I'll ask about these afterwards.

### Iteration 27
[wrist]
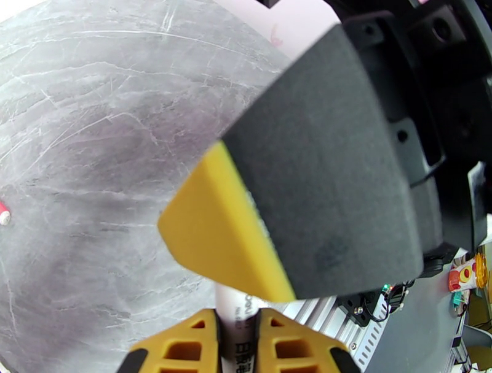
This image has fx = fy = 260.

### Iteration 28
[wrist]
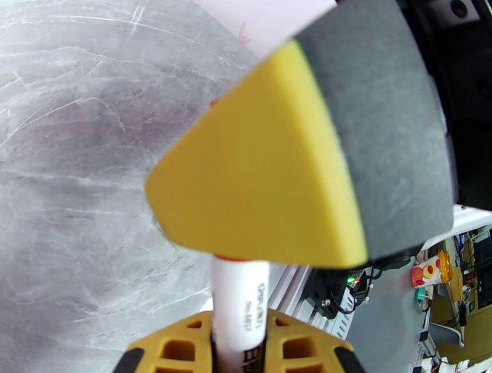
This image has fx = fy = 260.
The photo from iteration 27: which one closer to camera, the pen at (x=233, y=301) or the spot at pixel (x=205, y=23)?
The pen at (x=233, y=301)

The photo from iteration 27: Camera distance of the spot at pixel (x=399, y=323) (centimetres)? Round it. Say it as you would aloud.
Thirty-two centimetres

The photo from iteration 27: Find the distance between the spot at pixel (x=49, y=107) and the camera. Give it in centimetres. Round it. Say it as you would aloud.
Twenty-two centimetres

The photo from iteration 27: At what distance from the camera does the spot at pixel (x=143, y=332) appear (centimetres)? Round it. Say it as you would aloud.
Nineteen centimetres

